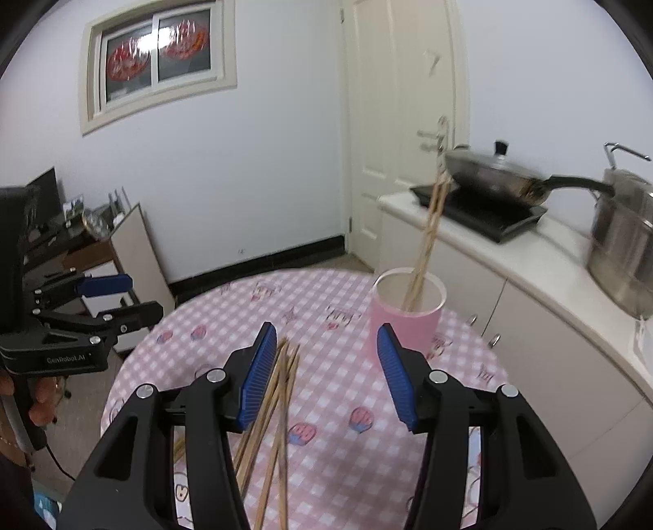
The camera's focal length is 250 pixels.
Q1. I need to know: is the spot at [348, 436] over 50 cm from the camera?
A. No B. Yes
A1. A. No

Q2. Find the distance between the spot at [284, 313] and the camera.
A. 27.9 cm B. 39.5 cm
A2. B. 39.5 cm

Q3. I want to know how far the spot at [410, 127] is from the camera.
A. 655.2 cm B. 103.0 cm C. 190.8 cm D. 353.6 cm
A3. B. 103.0 cm

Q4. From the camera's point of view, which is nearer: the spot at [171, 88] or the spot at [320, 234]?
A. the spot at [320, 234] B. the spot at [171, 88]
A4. B. the spot at [171, 88]

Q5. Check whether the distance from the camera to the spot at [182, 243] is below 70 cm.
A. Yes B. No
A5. B. No

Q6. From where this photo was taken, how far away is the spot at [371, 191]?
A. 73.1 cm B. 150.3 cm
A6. B. 150.3 cm

